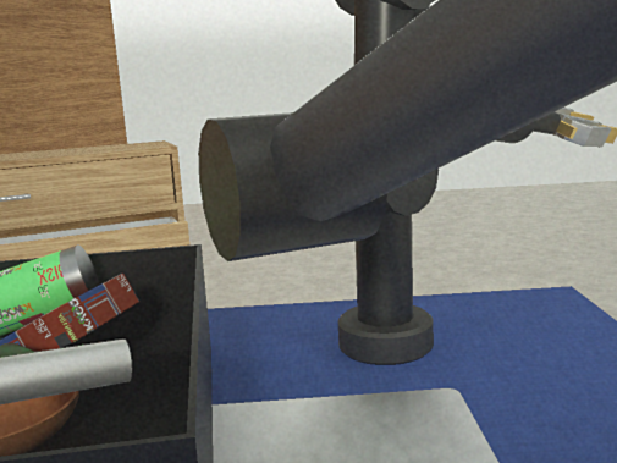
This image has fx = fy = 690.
- depth of the hammer at pixel column 23, row 375 (cm): 39.3
- greater camera distance (the box at pixel column 70, row 319, pixel column 383, row 276): pixel column 383, row 276
- the hammer at pixel column 23, row 375 to the box at pixel column 70, row 319 straight line (cm): 13.7
